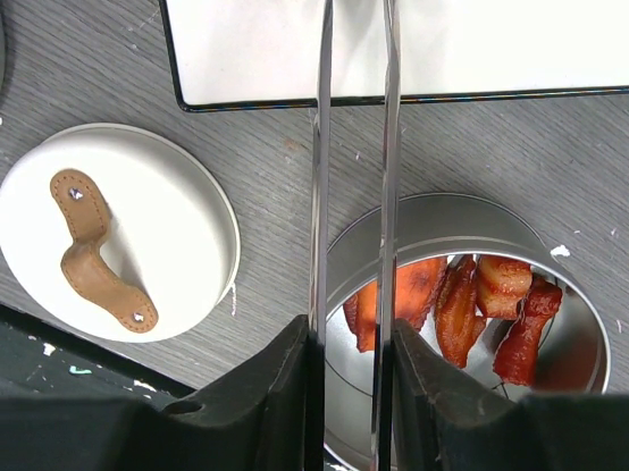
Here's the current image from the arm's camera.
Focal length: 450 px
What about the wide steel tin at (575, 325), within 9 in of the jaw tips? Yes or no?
yes
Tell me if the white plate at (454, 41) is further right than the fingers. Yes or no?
yes
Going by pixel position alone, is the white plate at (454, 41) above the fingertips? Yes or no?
yes
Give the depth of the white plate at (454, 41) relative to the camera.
6.8 in
